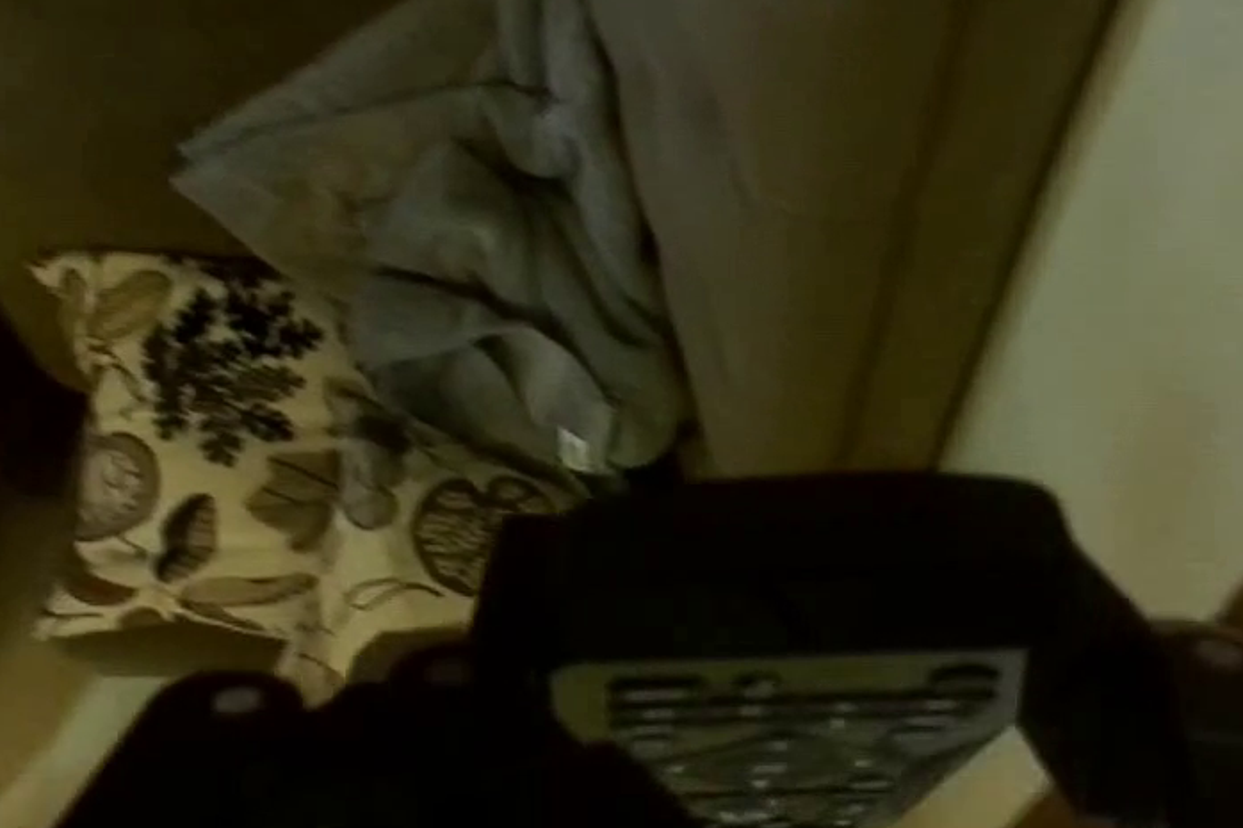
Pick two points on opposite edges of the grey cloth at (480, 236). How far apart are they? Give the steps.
Physical span ≈ 37.4 cm
Endpoints: (353, 34), (626, 466)
Apparent span = √((626 - 353)² + (466 - 34)²) = 511 px
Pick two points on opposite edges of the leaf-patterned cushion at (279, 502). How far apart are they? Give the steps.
Physical span ≈ 30.9 cm
Endpoints: (251, 632), (323, 304)
Apparent span = √((323 - 251)² + (632 - 304)²) = 336 px
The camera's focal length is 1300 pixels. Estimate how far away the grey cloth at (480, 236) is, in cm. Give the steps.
Distance = focal length · physical span / apparent span = 1300 · 37.4 / 511 = 95.1 cm
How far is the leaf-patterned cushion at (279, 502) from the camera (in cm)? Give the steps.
Distance = focal length · physical span / apparent span = 1300 · 30.9 / 336 = 119.6 cm
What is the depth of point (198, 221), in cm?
110.3
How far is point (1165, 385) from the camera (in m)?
0.585
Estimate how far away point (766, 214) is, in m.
0.707
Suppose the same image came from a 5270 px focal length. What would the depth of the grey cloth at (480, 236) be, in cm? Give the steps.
Distance = focal length · physical span / apparent span = 5270 · 37.4 / 511 = 385.7 cm
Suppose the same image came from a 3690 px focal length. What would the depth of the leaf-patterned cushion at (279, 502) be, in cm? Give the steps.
Distance = focal length · physical span / apparent span = 3690 · 30.9 / 336 = 339.3 cm
